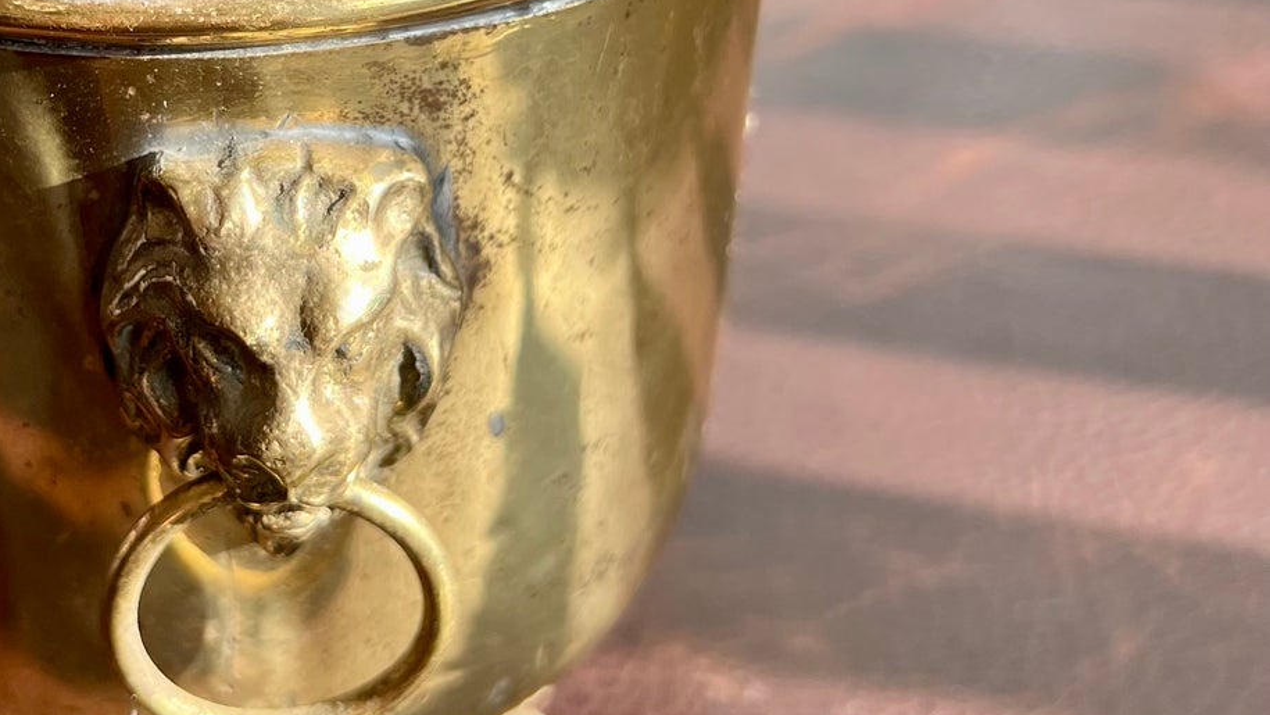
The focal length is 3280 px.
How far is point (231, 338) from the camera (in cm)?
27.5
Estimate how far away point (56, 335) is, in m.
0.29
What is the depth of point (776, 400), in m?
0.45
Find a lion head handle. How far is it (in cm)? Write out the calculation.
Pixel: (279, 314)
Edge pixels: (257, 533), (306, 132)
Span in the image = √((306 − 257)² + (533 − 132)²) = 404 px
Actual span ≈ 3.4 cm
Depth = focal length × actual span / span in the image = 3280 × 3.4 / 404 = 27.6 cm
